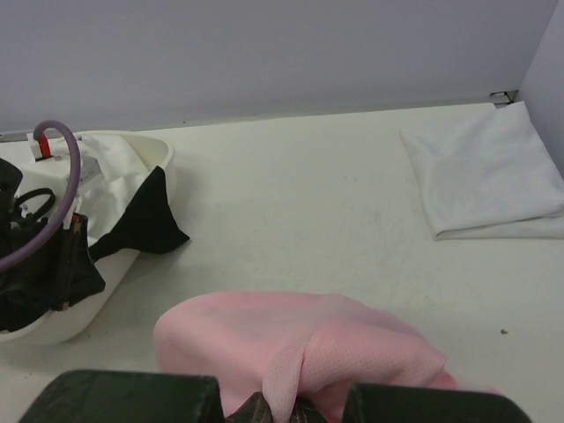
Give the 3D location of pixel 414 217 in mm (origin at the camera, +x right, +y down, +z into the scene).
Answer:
(169, 9, 436)

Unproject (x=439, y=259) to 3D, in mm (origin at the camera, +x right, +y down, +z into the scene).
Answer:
(188, 58, 407)

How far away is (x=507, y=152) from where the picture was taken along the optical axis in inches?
17.53

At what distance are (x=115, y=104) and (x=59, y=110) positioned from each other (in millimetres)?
115

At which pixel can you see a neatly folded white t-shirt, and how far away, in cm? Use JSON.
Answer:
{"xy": [485, 172], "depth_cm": 44.4}

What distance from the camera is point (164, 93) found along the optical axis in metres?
0.62

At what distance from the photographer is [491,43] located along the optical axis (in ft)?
1.75

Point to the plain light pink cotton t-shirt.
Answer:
[291, 344]

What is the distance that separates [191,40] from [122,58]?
12.5 centimetres

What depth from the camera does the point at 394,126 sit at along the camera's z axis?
50.7 cm

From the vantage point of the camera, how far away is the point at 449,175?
45.0cm

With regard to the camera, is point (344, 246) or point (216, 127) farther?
point (216, 127)

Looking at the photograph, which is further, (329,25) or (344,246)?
(329,25)

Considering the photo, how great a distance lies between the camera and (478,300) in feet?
1.25

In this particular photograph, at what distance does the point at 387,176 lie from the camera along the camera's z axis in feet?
1.54

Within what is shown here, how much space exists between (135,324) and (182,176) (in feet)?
0.71

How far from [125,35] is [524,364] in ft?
2.22

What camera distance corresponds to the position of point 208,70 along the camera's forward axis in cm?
59.5

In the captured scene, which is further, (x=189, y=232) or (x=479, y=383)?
(x=189, y=232)
